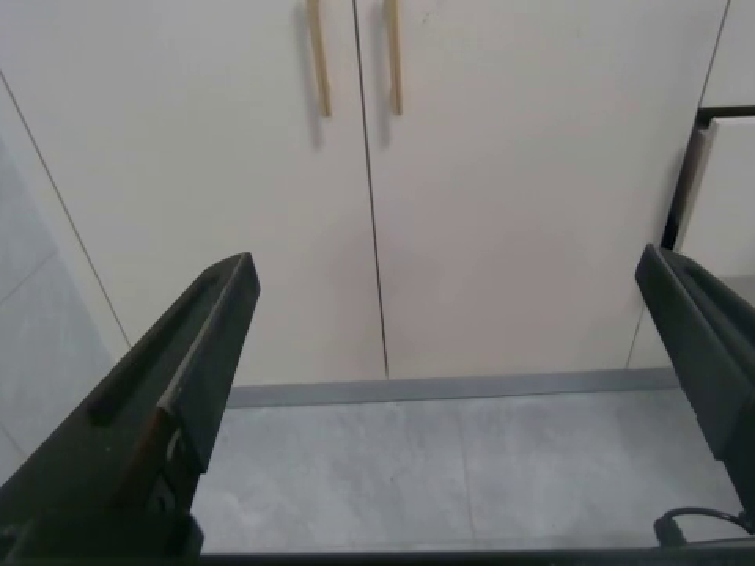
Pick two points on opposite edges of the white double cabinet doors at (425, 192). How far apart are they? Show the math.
Real size ≈ 77.6 cm
Opposite edges: (58, 192), (670, 192)
Apparent size = 670 - 58 = 612 px
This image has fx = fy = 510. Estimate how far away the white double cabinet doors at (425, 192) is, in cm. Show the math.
Depth = focal length × real size / apparent size = 510 × 77.6 / 612 = 64.7 cm
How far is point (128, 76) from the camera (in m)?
0.545
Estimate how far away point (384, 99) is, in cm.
58.1
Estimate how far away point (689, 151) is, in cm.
65.8
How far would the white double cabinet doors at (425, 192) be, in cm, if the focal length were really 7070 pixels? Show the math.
Depth = focal length × real size / apparent size = 7070 × 77.6 / 612 = 896.5 cm
